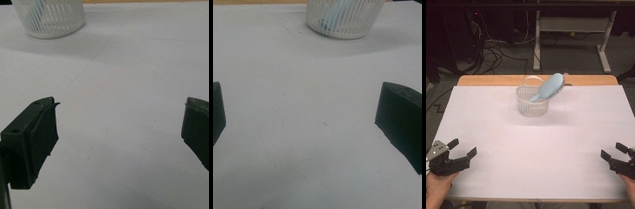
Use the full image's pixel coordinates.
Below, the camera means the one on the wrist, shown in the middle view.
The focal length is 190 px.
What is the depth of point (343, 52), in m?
0.300
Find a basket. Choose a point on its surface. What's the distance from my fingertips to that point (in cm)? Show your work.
Where the fingertips would meet: pixel (299, 96), depth ≈ 10.8 cm
Basket: pixel (343, 17), depth ≈ 29.9 cm
Forward = object depth - fingertip depth = 29.9 - 10.8 = 19.1 cm
Right of the fingertips ≈ 7.9 cm
Down from the fingertips ≈ -13.5 cm
Straight-line distance = √(forward² + right² + down²) = √(19.1² + 7.9² + (-13.5)²) = 24.7 cm
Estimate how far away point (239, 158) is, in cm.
14.9
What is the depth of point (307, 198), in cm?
13.5
